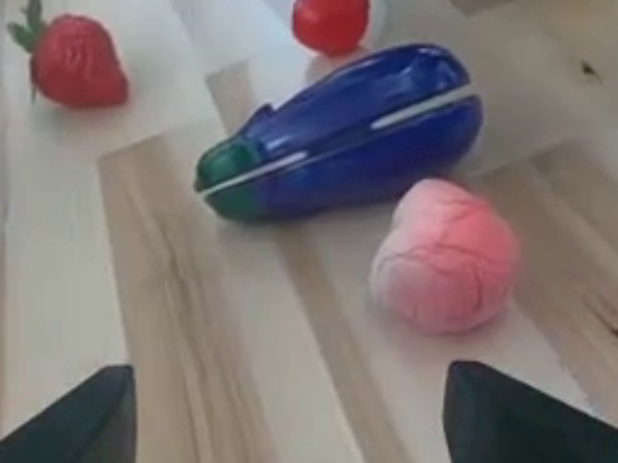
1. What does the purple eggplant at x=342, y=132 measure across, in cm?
~3.3 centimeters.
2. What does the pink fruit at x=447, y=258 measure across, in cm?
~2.7 centimeters.
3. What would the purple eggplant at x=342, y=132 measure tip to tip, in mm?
~71 millimeters.
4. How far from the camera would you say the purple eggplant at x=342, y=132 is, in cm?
~19.1 centimeters.
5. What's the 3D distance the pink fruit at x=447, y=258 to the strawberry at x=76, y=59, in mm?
~165 millimeters.
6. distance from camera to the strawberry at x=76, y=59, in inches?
~10.7 inches.
